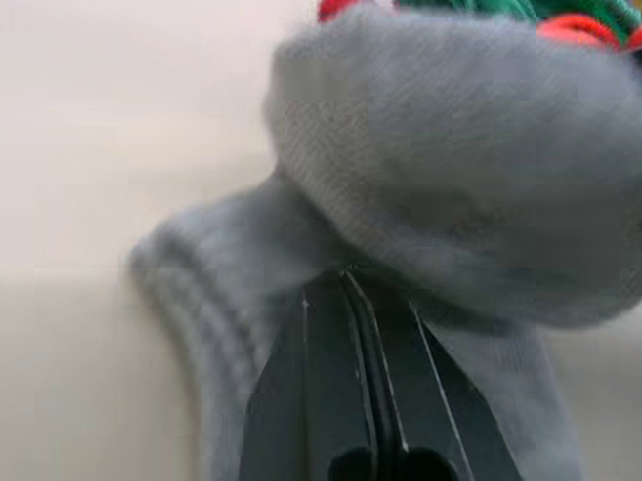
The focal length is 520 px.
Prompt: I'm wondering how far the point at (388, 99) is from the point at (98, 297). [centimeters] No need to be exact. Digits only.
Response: 7

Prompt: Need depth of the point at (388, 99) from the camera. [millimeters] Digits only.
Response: 71

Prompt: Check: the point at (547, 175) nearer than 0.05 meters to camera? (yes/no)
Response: no

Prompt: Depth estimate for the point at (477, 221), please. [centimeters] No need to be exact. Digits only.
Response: 9

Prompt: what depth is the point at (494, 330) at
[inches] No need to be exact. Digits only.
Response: 4

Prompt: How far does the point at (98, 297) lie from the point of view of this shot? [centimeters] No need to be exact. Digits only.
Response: 10

